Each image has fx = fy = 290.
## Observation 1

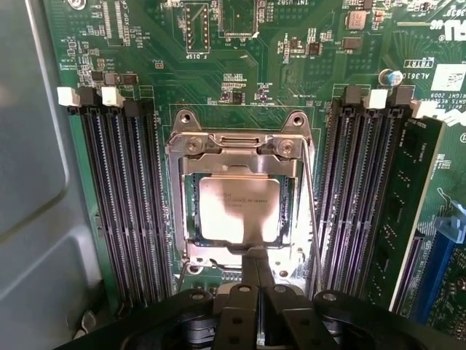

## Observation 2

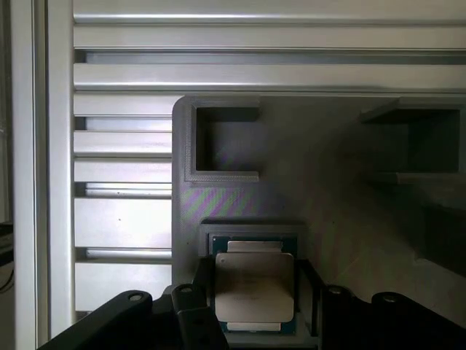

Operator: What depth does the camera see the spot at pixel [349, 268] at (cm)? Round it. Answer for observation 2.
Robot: About 16 cm.
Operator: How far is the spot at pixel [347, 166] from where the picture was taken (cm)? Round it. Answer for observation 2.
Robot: About 16 cm.
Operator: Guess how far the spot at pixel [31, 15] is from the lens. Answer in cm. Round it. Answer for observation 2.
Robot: About 17 cm.
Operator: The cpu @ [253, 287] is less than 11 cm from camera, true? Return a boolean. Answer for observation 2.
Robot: False
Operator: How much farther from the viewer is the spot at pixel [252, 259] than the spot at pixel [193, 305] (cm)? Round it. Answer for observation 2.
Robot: About 6 cm.
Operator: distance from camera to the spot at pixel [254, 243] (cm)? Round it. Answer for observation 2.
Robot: About 15 cm.
